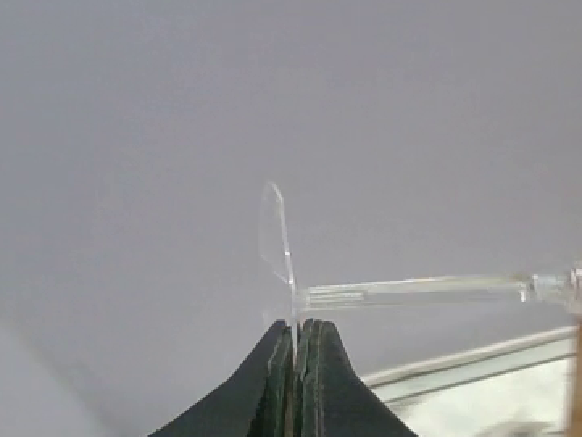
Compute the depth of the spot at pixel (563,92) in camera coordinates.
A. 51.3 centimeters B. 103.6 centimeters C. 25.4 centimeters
A
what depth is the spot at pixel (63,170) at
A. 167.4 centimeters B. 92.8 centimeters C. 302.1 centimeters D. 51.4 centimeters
D
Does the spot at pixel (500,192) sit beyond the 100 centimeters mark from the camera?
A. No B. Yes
A
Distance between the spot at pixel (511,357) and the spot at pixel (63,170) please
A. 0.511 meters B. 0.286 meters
A
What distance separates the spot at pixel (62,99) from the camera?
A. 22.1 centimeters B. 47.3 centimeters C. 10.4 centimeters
B
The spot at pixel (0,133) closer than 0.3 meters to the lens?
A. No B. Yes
A
